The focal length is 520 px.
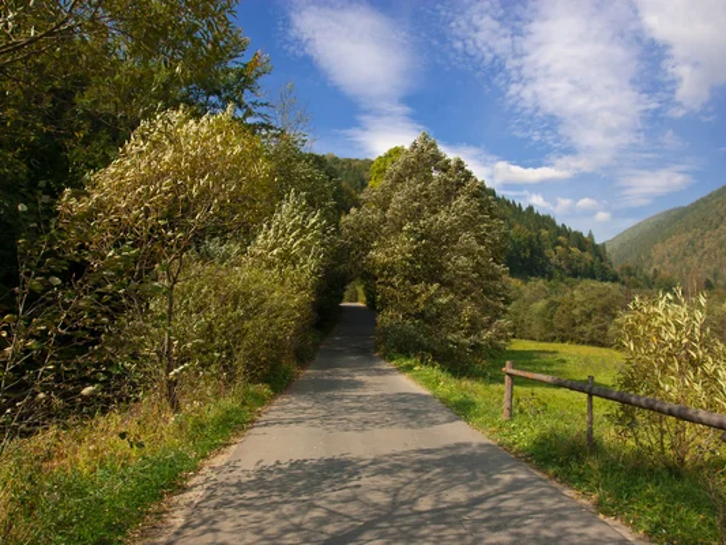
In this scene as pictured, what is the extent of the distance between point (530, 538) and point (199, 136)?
7384 millimetres

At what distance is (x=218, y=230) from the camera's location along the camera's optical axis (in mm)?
9621

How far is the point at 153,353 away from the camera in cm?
777

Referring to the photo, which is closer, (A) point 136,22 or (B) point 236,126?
(A) point 136,22

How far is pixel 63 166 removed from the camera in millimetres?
14996

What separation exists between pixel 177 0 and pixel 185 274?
5.94 m

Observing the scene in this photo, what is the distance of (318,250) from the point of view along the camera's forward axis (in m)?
18.3

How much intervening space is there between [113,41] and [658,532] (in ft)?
19.9

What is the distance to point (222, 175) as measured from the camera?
849 cm

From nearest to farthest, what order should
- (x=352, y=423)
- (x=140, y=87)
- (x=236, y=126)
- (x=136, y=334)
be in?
(x=136, y=334)
(x=140, y=87)
(x=352, y=423)
(x=236, y=126)

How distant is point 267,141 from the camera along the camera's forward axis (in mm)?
24553

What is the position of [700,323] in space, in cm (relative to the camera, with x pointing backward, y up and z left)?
(-602, -60, -394)

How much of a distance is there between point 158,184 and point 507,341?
1891cm

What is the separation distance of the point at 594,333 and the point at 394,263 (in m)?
53.0

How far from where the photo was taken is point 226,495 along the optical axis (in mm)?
4955

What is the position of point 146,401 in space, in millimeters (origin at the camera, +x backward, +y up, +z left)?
(-7957, -1982, 3335)

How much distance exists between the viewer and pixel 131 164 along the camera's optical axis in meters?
7.92

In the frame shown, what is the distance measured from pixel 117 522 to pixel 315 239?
14.2 meters

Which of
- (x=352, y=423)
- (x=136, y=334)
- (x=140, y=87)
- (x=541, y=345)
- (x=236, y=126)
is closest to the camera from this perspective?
(x=136, y=334)

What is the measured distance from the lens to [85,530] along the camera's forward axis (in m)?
3.79

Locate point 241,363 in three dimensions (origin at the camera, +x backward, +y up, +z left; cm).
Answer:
(-1079, -189, 253)

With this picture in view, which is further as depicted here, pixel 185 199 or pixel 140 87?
pixel 185 199

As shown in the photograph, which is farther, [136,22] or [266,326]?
[266,326]
